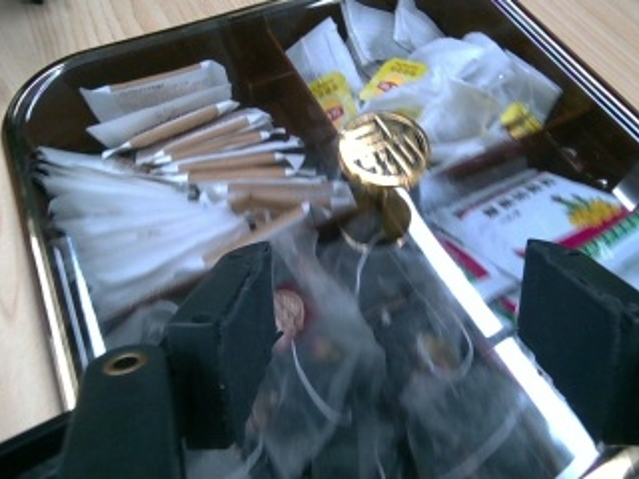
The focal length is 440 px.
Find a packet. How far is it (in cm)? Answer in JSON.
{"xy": [112, 100], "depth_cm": 20.6}
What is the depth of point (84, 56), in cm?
19.7
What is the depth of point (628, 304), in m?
0.071
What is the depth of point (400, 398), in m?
0.143
